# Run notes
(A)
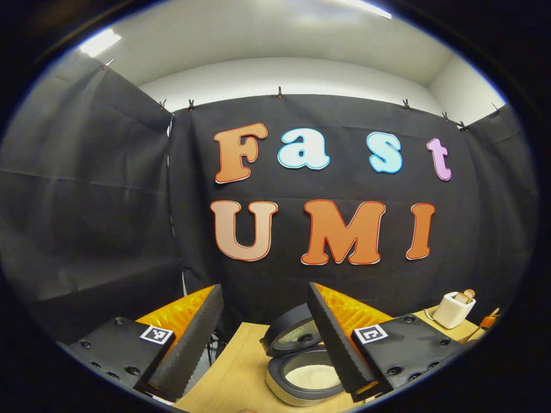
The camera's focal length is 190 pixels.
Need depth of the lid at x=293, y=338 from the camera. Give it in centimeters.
around 33.3 centimeters
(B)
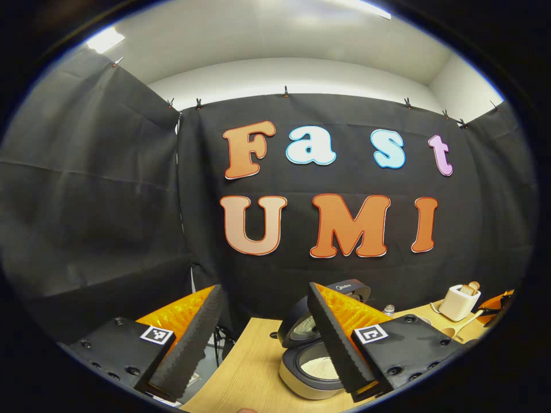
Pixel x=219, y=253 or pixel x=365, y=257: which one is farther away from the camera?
pixel x=219, y=253
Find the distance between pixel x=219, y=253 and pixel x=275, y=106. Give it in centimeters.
around 93.1 centimeters
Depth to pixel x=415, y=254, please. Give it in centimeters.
around 67.9 centimeters
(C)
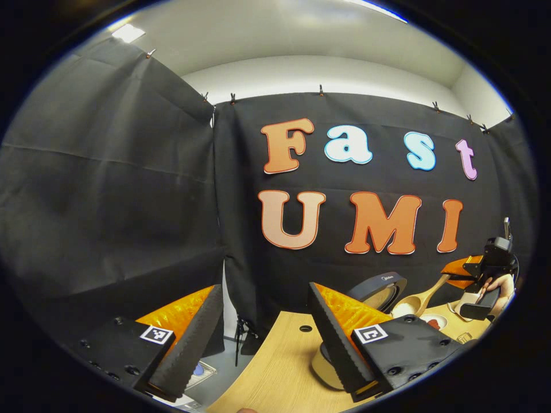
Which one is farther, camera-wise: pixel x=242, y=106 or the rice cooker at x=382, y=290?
pixel x=242, y=106
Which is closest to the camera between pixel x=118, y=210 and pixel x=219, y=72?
pixel x=118, y=210
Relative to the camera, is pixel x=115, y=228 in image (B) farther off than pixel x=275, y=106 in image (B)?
no
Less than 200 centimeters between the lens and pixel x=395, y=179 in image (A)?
yes
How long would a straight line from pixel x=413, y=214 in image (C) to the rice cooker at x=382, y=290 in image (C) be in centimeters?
around 57.1 centimeters
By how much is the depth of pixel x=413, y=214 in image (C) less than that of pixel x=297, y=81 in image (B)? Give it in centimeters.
17.4 centimeters
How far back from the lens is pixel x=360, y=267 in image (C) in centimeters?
around 75.4 centimeters
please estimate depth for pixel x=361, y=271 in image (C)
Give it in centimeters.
around 75.1 centimeters
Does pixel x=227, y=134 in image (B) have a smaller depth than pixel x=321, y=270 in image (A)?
no
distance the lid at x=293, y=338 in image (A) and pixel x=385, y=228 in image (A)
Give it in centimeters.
around 62.1 centimeters
